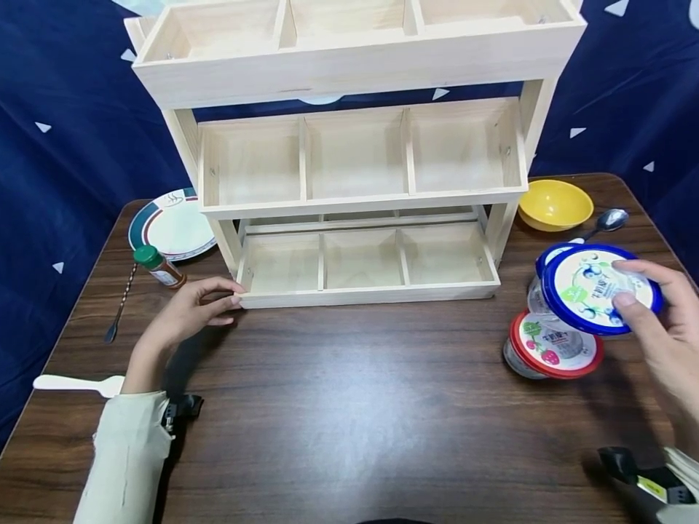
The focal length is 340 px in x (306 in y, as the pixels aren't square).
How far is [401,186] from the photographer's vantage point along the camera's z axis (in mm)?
458

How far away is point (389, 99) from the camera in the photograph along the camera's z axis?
517 mm

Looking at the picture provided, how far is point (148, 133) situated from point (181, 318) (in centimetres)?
41.6

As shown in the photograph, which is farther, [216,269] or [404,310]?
[216,269]

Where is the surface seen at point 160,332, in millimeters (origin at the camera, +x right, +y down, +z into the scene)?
(-232, 96, 413)

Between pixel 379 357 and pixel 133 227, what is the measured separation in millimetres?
539

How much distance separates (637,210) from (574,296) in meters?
0.450

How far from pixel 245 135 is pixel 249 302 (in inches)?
10.67

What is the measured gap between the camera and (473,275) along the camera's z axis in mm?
574

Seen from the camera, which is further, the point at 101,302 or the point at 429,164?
the point at 101,302

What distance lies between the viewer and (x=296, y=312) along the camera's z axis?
54.5 centimetres

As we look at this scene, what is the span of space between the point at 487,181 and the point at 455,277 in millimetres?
190

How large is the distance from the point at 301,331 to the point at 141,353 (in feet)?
0.707

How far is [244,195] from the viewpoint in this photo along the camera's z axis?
18.35 inches

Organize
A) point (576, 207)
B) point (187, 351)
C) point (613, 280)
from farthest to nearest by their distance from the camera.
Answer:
1. point (576, 207)
2. point (187, 351)
3. point (613, 280)

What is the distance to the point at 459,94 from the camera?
53.1 cm

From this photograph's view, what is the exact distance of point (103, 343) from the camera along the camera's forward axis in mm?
538

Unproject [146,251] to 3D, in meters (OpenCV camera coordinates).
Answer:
(-0.311, -0.018, 0.515)

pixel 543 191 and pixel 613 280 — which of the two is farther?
pixel 543 191

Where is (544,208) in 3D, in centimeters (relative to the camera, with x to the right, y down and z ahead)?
(34.0, -10.3, 60.9)

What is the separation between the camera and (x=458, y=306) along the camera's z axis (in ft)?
1.788

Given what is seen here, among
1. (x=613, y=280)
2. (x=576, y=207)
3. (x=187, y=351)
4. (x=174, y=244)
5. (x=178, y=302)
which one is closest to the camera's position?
(x=613, y=280)

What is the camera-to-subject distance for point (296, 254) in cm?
61.0
